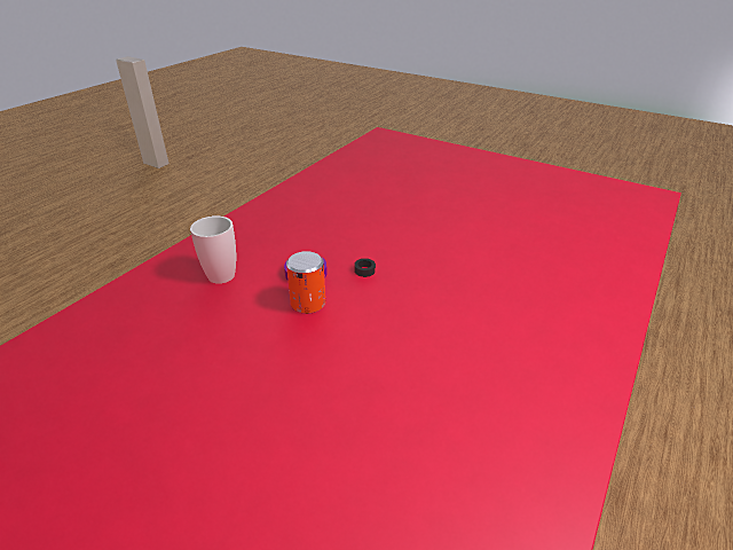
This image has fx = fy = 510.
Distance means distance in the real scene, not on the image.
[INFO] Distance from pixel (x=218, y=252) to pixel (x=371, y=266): 33.6 cm
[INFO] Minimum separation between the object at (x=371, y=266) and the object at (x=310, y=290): 10.8 cm
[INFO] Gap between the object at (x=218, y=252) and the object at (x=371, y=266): 26.4 cm
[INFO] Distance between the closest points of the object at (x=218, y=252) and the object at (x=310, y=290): 14.8 cm
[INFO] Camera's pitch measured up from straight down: 54 degrees
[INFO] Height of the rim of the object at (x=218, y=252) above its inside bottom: 12.4 cm
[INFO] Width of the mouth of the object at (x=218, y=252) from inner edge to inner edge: 7.9 cm
